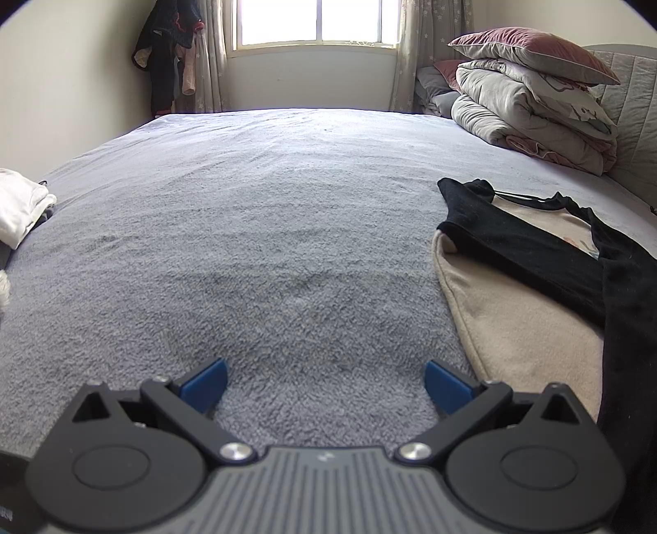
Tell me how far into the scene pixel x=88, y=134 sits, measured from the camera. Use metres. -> 1.297 m
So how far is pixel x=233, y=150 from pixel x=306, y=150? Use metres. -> 0.145 m
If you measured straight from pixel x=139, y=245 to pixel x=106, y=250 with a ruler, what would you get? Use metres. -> 0.038 m
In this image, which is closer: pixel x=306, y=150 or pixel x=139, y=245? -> pixel x=139, y=245
